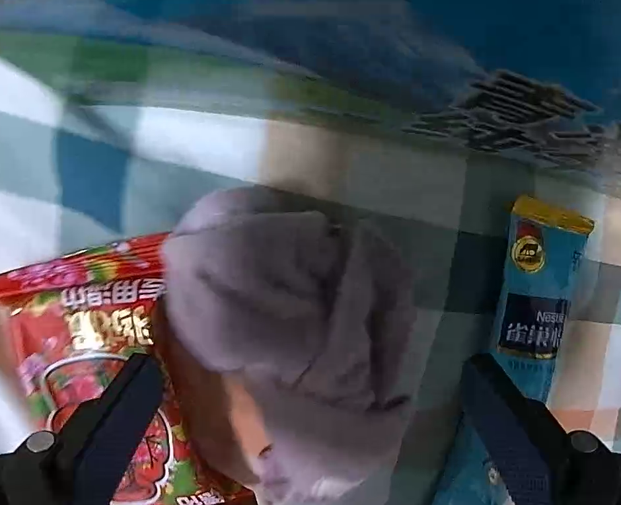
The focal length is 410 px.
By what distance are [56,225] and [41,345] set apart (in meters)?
0.041

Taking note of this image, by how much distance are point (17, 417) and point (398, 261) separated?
153mm

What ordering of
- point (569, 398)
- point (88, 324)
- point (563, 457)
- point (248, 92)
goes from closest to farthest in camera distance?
point (563, 457), point (248, 92), point (88, 324), point (569, 398)

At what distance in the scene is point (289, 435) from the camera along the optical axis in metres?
0.117

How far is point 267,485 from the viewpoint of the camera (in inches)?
5.27

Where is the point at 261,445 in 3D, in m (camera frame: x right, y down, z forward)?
(-0.018, 0.070, 0.134)

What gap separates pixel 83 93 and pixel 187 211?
5.1cm

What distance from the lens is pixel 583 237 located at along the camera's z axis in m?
0.127

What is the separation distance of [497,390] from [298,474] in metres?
0.071

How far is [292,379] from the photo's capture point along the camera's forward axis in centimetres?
11.5

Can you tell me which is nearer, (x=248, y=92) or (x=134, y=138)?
(x=248, y=92)

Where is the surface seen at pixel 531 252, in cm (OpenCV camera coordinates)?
(7.6, 0.0, 12.5)

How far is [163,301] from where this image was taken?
119 millimetres

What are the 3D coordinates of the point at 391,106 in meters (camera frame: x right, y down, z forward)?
(0.019, -0.034, 0.089)

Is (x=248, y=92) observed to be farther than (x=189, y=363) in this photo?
No

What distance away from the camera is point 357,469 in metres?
0.117

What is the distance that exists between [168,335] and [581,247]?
0.148 m

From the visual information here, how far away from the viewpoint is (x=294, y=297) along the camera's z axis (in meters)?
0.113

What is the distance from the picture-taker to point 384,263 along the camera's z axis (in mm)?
119

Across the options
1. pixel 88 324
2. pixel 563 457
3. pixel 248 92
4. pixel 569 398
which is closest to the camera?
pixel 563 457

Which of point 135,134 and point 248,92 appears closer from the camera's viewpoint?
point 248,92

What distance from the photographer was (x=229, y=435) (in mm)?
132

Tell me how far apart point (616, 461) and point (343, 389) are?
8.0 cm
